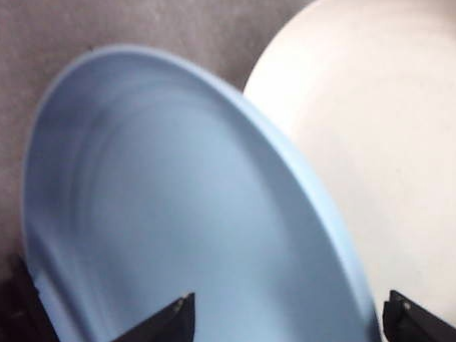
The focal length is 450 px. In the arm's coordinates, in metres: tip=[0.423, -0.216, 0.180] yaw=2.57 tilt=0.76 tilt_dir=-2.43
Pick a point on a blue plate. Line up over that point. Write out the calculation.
Blue plate: at (164, 192)
Where the gripper would land: (259, 327)
Error right in the picture ≈ -0.040 m
Error up in the picture ≈ 0.055 m
Picture right, in the arm's axes = (cos(yaw), sin(yaw)) = (cos(2.57), sin(2.57)) = (-0.841, 0.541)
Picture up, in the arm's axes = (-sin(yaw), cos(yaw)) = (-0.541, -0.841)
Move = error right × picture right + error up × picture up = -0.040 × (-0.841, 0.541) + 0.055 × (-0.541, -0.841) = (0.004, -0.068) m
Target = tip + move = (0.423, -0.216) + (0.004, -0.068) = (0.427, -0.284) m
Length of the move = √(0.004² + (-0.068)²) = 0.068 m
Lined up to begin with (within 0.02 m)? 0.068 ≥ 0.02, so no
